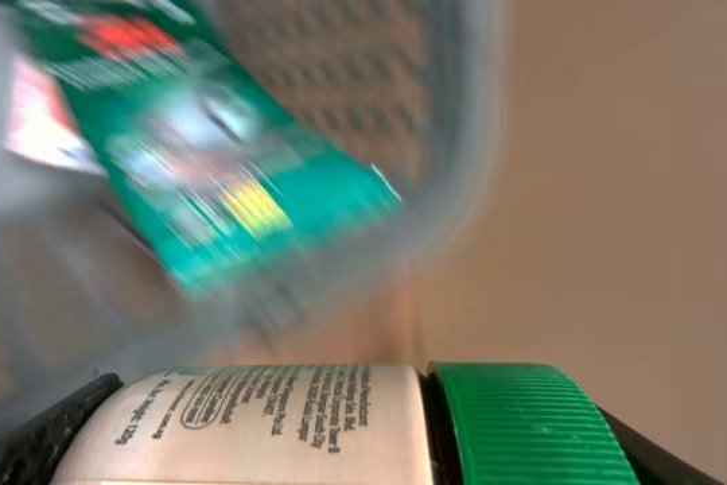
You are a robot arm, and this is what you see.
**Question:** Cutting the print down the middle and keeping only the right piece, would you still have most of the ribbed green cap at (536, 429)?
**Answer:** yes

**Question:** Were the two exactly the same model, which would appear bigger in this gripper's view, the green packet at (206, 162) or the ribbed green cap at (536, 429)?
**Answer:** the ribbed green cap

**Question:** With pixel columns counted from the left edge, is the green packet at (206, 162)'s column minus the centre column positive or negative?
**Answer:** negative

**Question:** If you ran np.fliplr on the photo, which side would the ribbed green cap at (536, 429) appear on, right or left?
**Answer:** left

**Question:** If you cropped rows off the bottom of the photo one at a time, which of the ribbed green cap at (536, 429) or the green packet at (206, 162) would disappear first?
**Answer:** the ribbed green cap

**Question:** If the camera image were mistakenly flipped horizontally, would the green packet at (206, 162) appear to the left or right of the gripper?
**Answer:** right

